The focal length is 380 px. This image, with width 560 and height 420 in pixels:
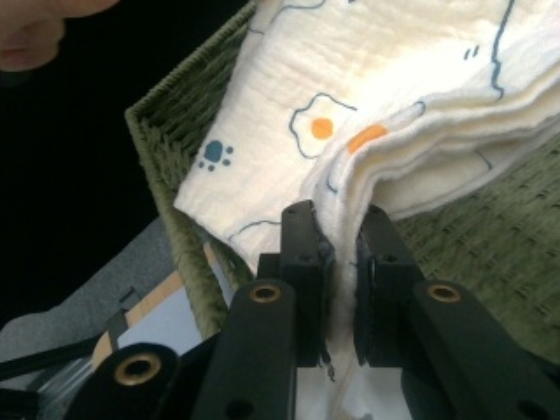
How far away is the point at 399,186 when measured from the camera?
0.358 feet

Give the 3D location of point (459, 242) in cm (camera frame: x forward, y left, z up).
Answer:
(21.7, -10.5, -1.9)

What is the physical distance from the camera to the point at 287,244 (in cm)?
8.5

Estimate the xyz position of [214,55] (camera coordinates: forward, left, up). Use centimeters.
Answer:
(24.3, 4.1, 9.8)

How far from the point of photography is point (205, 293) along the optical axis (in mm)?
141

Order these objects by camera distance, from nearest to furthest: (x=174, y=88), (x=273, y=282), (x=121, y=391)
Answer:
1. (x=121, y=391)
2. (x=273, y=282)
3. (x=174, y=88)

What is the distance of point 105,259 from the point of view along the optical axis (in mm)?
1228

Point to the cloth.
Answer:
(417, 95)

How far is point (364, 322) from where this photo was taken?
0.078 m

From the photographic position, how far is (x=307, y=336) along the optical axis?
7.8 cm

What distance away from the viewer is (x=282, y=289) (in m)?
0.072

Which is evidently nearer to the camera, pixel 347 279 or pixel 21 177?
pixel 347 279

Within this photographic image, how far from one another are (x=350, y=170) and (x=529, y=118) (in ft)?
0.153

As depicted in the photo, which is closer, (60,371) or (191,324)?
(191,324)

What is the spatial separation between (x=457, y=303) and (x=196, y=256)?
108 millimetres

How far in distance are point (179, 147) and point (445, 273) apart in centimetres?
19.2

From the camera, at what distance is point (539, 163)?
0.217 metres

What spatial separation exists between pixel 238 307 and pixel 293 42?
13.7cm
